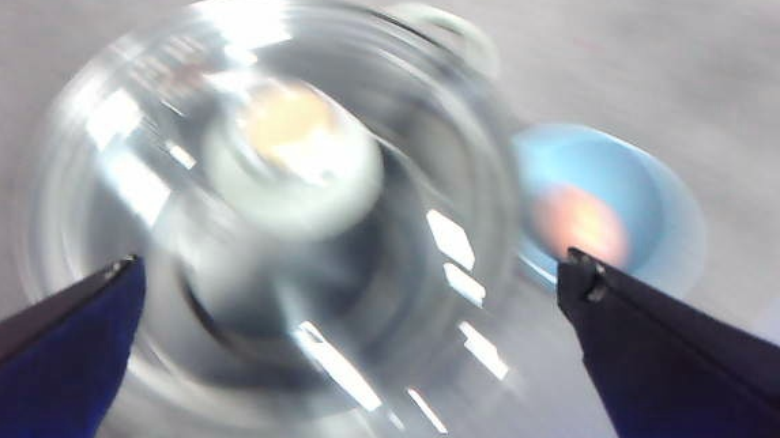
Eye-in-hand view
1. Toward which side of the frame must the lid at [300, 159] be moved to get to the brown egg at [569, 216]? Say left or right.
right
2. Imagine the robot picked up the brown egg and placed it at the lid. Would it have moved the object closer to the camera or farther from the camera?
closer
